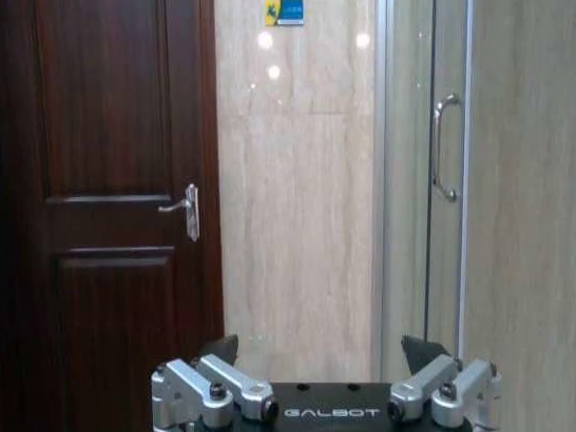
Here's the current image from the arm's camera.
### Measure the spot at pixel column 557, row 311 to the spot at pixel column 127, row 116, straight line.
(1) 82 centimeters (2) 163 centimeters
(2) 163 centimeters

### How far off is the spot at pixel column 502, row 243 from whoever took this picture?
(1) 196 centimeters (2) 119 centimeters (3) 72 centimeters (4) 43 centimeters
(2) 119 centimeters

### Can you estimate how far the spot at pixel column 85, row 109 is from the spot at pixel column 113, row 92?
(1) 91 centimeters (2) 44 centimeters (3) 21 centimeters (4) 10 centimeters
(4) 10 centimeters

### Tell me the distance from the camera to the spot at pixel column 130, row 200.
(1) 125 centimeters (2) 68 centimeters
(1) 125 centimeters

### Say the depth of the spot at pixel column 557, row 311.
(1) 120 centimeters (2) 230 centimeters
(1) 120 centimeters

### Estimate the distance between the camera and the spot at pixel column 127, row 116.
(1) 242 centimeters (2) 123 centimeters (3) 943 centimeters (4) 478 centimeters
(2) 123 centimeters

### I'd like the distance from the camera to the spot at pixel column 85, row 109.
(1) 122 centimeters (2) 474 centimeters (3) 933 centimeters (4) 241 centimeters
(1) 122 centimeters

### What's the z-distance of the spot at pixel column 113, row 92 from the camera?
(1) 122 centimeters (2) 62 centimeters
(1) 122 centimeters

